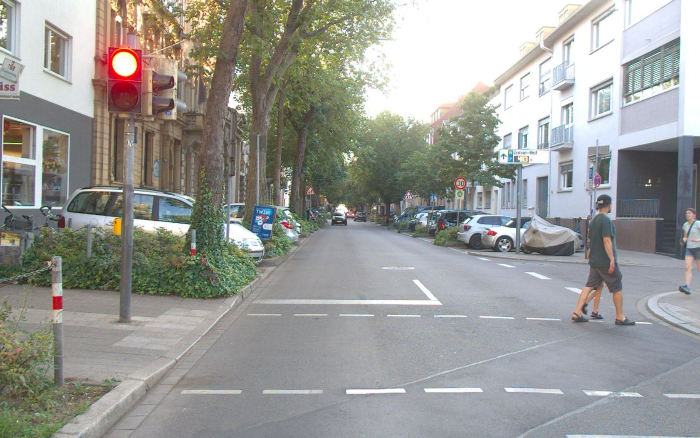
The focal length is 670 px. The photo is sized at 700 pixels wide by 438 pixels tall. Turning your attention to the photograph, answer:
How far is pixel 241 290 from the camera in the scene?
11455 millimetres

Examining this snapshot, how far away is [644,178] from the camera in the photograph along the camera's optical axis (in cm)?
2804

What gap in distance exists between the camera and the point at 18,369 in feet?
15.5

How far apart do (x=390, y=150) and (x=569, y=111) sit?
3261 centimetres

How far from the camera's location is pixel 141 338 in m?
7.56

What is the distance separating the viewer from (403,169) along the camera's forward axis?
6530 centimetres

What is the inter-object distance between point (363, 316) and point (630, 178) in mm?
21878

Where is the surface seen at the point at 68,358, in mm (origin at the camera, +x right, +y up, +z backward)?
(-2178, -1030, -5273)

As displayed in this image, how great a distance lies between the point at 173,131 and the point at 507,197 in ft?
81.2

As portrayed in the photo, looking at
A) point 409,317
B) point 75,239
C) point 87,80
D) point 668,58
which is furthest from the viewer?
point 668,58

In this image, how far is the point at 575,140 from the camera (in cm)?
3325

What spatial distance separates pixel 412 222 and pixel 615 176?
21475mm

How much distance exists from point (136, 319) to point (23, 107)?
37.0 ft

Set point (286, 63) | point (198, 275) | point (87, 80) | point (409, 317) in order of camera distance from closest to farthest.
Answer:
1. point (409, 317)
2. point (198, 275)
3. point (286, 63)
4. point (87, 80)

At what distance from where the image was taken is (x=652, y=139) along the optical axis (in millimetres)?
24972

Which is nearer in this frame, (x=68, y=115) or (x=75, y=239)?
(x=75, y=239)

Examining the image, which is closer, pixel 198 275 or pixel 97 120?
pixel 198 275

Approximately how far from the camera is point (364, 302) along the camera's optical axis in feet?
36.3

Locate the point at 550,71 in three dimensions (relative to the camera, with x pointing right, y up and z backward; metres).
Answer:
(11.31, 7.92, -37.46)

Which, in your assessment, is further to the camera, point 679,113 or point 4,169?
point 679,113

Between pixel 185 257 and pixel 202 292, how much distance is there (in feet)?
3.02

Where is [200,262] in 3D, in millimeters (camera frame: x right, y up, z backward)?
(-2399, -663, -10856)

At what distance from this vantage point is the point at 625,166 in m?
28.0
